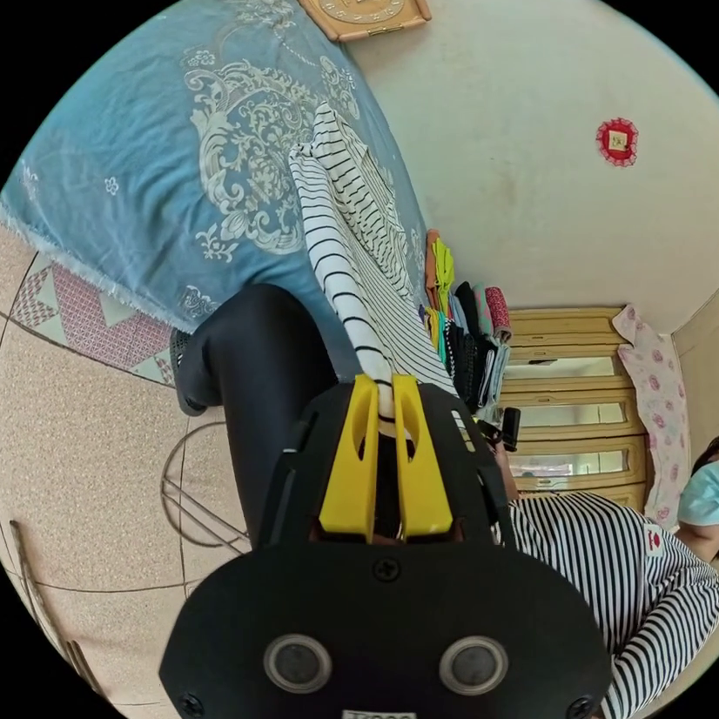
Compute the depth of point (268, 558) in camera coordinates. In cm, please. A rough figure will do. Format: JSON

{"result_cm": 4}

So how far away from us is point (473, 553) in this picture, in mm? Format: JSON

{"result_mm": 42}

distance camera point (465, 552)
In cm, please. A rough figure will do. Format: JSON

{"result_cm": 4}

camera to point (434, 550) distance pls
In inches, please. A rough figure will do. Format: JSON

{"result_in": 2}

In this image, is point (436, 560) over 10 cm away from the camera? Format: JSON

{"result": false}

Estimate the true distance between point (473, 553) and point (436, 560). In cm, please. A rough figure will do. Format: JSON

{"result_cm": 1}

